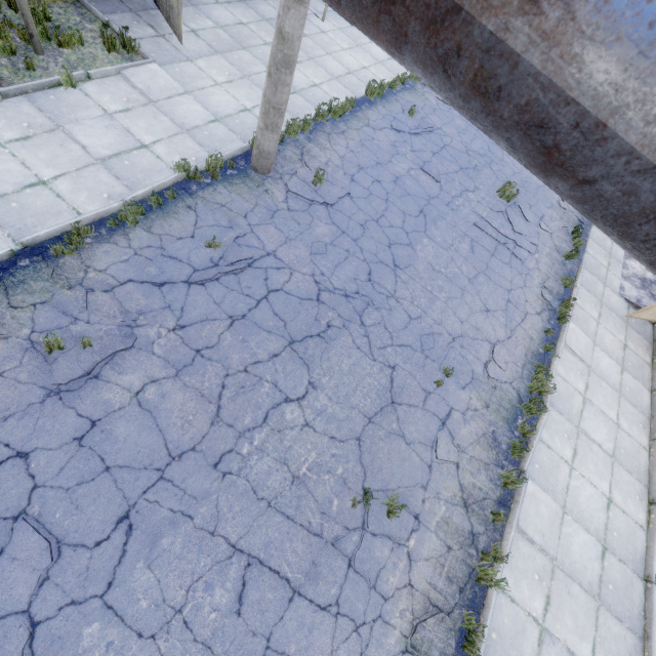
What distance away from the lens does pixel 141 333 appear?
16.6ft

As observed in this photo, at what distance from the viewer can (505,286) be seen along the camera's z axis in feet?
29.0

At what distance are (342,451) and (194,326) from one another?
10.5 feet

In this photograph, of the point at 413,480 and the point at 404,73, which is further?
the point at 404,73

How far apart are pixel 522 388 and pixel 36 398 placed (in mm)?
8692

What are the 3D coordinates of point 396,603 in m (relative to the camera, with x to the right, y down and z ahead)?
(0.97, 3.91, 4.66)

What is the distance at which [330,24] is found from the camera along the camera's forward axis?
40.1ft

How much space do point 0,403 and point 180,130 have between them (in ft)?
20.4

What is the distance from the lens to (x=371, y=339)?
653cm

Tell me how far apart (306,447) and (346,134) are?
8.57m

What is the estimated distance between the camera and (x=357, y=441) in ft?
18.1

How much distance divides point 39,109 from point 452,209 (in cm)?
973

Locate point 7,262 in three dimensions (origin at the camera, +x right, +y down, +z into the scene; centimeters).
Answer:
(-474, -96, 486)

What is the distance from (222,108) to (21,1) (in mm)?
3728

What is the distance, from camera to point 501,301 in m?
8.48

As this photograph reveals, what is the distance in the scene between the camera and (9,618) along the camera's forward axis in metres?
3.39

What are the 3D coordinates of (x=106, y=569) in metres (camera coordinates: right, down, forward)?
(-2.57, 2.79, 3.79)

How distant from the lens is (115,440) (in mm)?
4363

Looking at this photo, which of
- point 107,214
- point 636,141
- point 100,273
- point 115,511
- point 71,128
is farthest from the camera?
point 71,128

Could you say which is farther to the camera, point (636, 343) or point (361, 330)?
point (636, 343)

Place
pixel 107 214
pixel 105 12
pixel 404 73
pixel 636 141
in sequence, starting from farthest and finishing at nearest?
1. pixel 404 73
2. pixel 105 12
3. pixel 107 214
4. pixel 636 141

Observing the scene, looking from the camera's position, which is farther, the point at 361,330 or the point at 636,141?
the point at 361,330

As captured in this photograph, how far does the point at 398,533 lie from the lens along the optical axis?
505 centimetres
